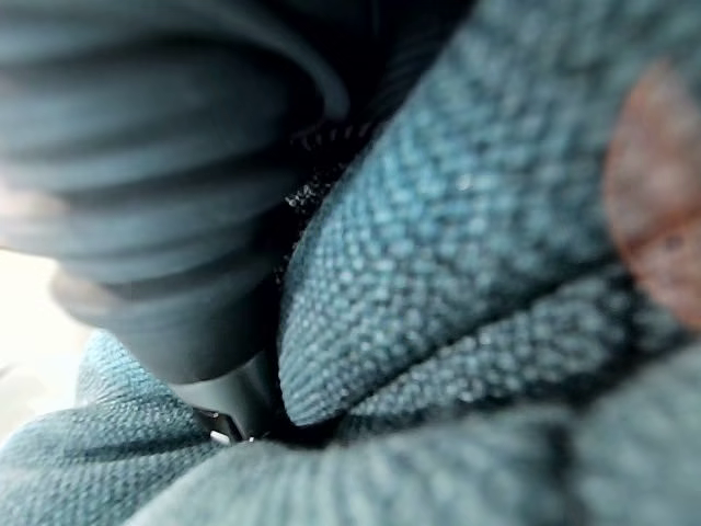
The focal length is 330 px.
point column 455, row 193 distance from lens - 2.8 cm
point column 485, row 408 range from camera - 3.2 cm
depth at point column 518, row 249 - 2.6 cm
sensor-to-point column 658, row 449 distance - 2.0 cm
